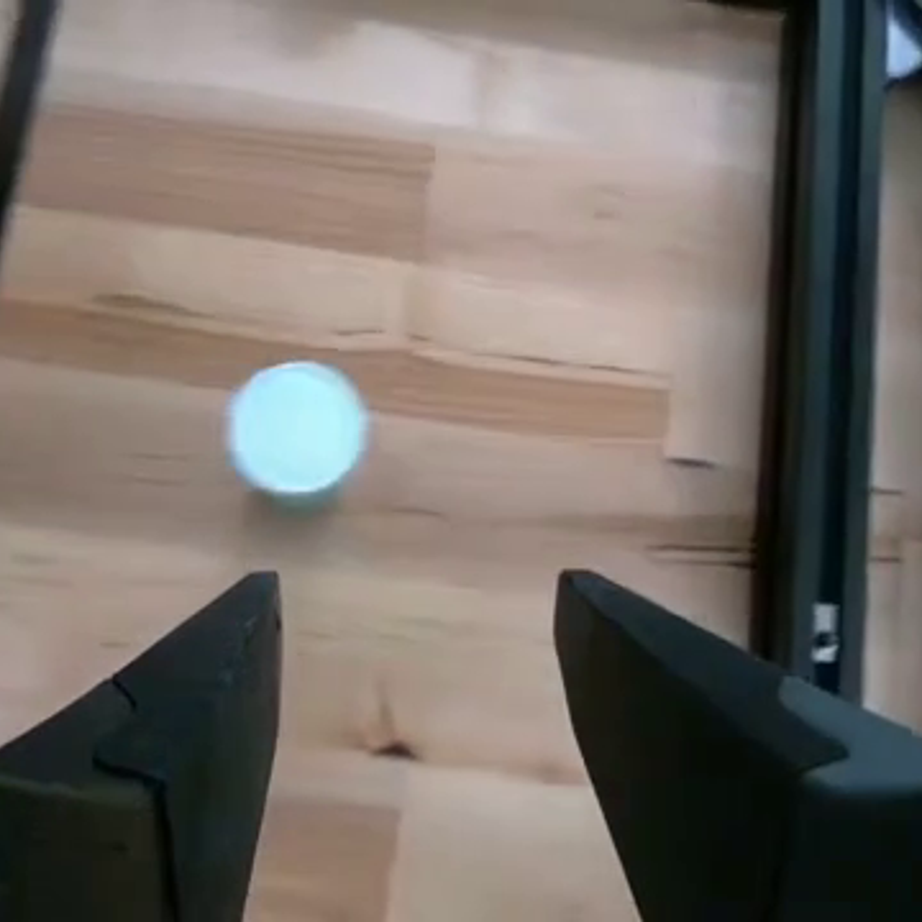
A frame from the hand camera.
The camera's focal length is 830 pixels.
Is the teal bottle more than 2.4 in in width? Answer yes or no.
no
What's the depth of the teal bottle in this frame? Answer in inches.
6.5
